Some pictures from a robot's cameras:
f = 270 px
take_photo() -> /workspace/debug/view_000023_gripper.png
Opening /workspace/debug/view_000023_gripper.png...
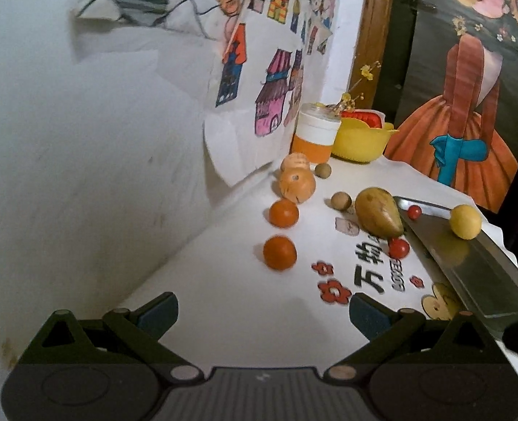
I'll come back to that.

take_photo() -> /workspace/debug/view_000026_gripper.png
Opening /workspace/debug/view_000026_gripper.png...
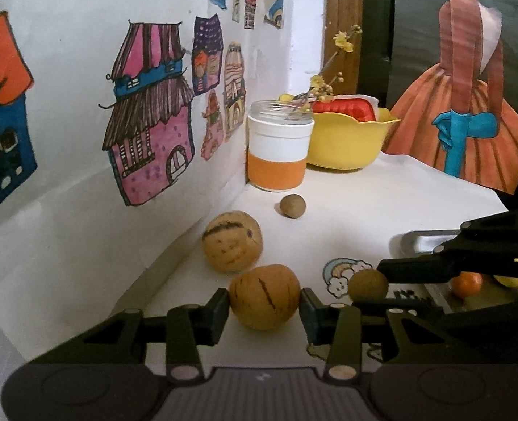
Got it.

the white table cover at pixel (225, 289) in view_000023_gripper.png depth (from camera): 19.7 cm
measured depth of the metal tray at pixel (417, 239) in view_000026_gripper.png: 24.9 cm
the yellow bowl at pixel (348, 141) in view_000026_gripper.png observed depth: 36.2 cm
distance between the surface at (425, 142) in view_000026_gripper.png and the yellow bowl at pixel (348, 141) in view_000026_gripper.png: 52.2 cm
